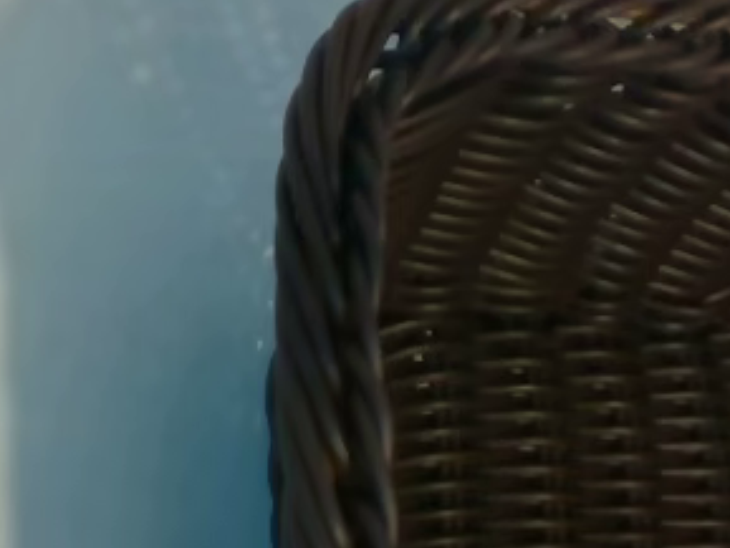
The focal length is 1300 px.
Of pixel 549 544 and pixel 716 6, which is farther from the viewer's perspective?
pixel 549 544

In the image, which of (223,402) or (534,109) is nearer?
(534,109)

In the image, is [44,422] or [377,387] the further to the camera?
[44,422]

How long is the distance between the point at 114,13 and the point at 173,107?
26 millimetres

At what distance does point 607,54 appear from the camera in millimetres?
239

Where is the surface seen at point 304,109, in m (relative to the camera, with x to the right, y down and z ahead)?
(-0.010, -0.027, 0.222)

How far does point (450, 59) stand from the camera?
8.95 inches

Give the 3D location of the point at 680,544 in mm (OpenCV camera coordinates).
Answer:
(76, 66, 320)

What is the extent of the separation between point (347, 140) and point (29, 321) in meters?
0.106

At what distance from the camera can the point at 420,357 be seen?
1.004 ft

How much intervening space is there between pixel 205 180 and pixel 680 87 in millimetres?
117

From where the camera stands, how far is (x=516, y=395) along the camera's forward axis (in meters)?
0.312

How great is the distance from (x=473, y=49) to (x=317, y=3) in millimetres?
119

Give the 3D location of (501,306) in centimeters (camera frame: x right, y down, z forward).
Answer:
(3.2, 0.8, 31.2)

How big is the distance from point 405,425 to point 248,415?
37mm

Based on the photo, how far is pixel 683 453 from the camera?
1.067ft

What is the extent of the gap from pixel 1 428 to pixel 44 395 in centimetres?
1.2

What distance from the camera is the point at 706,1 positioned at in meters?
0.245

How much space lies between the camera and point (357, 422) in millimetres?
214

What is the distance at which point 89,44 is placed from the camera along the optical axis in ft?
1.020

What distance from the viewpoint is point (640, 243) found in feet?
0.988
